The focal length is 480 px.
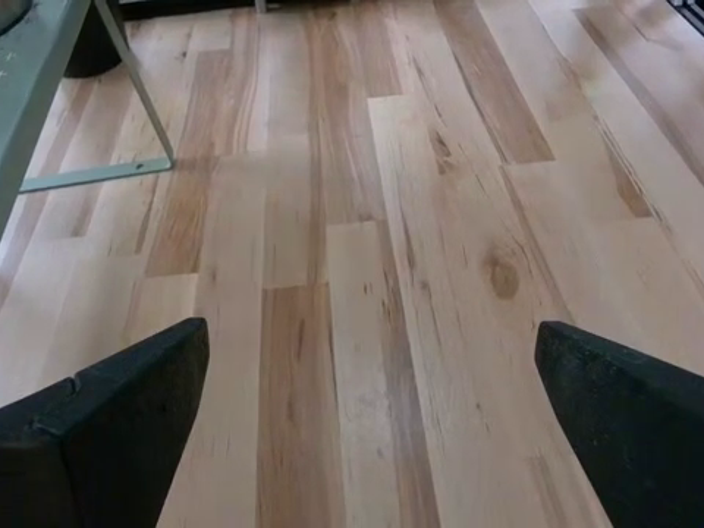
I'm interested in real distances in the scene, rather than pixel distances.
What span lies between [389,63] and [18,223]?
35.0 cm

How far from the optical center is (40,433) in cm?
5.6

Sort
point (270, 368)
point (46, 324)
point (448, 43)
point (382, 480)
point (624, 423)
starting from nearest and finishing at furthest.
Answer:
point (624, 423), point (382, 480), point (270, 368), point (46, 324), point (448, 43)

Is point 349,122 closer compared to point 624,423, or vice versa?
point 624,423

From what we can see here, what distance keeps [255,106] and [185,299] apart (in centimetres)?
20.8

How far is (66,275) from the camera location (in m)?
0.322

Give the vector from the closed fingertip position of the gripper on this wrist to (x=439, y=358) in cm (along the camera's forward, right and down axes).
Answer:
(16.3, 4.4, 3.4)

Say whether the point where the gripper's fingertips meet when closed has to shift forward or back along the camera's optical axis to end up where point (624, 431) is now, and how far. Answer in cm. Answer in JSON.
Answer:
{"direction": "back", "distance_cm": 2.9}

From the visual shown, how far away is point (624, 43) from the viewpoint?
0.456m

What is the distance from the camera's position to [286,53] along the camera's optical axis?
47.9 cm

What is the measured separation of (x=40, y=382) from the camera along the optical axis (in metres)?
0.273

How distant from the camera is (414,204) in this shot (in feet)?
1.133

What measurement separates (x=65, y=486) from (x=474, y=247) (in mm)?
289

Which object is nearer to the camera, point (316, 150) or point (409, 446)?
point (409, 446)

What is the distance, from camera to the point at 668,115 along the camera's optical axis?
0.391 metres

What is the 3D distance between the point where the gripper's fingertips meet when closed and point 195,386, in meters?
0.040

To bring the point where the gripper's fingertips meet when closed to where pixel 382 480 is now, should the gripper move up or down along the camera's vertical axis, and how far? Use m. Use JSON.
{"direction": "down", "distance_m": 0.087}

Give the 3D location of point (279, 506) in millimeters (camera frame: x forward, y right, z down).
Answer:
(229, -36, 119)

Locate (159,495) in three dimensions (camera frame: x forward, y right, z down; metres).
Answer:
(0.083, -0.035, 0.042)

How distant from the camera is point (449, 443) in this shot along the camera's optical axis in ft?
0.801

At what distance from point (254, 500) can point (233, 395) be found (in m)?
0.058

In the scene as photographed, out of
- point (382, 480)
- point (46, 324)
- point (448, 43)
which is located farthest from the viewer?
point (448, 43)

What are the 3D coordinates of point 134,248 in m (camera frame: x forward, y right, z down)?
(0.333, -0.156, -0.011)

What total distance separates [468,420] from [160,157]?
12.29 inches

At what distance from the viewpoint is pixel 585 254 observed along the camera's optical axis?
31.2cm

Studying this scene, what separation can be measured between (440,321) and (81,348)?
22.2cm

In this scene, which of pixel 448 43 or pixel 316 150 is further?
pixel 448 43
